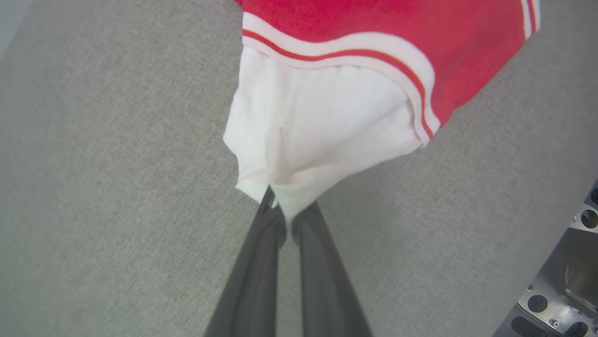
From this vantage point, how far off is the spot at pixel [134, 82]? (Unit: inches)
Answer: Approx. 6.4 inches
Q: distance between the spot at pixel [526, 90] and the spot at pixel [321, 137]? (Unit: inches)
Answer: Approx. 5.4 inches
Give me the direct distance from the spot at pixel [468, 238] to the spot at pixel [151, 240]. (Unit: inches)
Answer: Approx. 8.1 inches
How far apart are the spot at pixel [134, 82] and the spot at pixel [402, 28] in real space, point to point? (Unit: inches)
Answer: Approx. 7.1 inches
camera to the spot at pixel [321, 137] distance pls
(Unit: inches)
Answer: Approx. 4.9 inches
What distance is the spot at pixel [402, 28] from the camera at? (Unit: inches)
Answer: Approx. 4.9 inches
